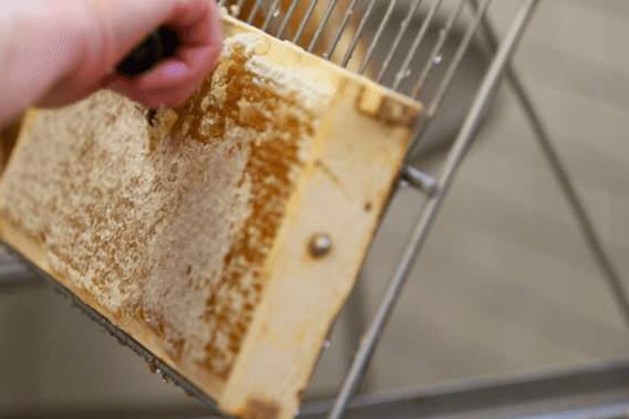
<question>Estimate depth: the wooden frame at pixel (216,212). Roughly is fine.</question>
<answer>The wooden frame at pixel (216,212) appears at a camera distance of 826 mm.</answer>
